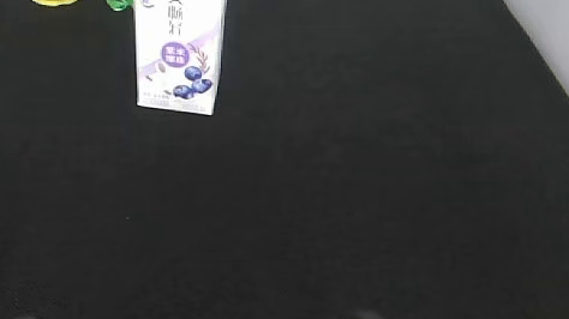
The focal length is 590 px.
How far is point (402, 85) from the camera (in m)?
0.421
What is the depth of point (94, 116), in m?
0.379
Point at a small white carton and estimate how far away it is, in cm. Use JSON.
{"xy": [179, 5], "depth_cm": 32.9}
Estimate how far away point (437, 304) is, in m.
0.308
